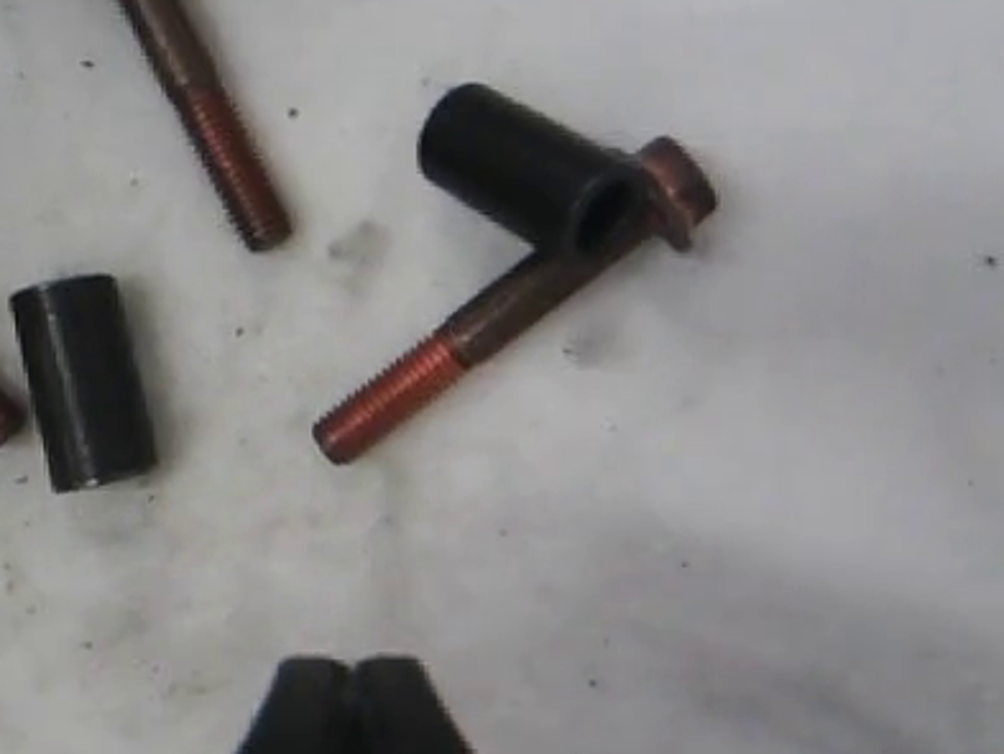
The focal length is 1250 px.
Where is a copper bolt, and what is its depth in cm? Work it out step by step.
Pixel: (675, 192)
Opposite edges: (351, 462), (698, 168)
Apparent size = sqrt((698 - 351)^2 + (462 - 168)^2) = 455 px
Real size ≈ 7.3 cm
Distance = focal length * real size / apparent size = 1250 * 7.3 / 455 = 20.1 cm
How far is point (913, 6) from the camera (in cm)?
20.1
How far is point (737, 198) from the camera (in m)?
0.205
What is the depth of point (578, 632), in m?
0.209
